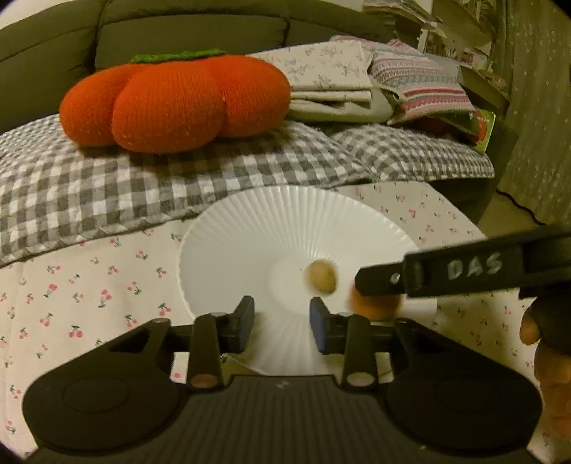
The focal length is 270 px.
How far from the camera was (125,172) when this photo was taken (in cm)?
25.4

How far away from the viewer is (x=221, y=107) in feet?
0.856

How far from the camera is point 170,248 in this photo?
24.1cm

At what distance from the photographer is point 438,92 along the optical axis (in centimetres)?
49.1

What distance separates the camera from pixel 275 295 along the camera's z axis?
0.217 meters

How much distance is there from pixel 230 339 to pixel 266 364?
0.050 m

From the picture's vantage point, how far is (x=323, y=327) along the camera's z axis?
10.8cm

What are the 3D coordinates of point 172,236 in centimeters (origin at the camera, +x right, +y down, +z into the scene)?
(-11.1, -0.4, 25.2)

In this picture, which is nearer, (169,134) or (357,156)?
(169,134)

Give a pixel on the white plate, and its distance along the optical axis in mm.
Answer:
(228, 256), 218 mm

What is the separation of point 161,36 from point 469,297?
882mm

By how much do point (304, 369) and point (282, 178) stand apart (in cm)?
23.6

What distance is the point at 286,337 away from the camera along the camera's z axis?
17.3 centimetres

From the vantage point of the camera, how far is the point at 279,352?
0.155 metres

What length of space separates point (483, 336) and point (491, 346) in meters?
0.015

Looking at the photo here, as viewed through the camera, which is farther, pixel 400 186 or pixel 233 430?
pixel 400 186

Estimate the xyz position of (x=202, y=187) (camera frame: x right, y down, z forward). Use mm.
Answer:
(-88, -58, 282)

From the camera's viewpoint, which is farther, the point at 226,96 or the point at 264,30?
the point at 264,30
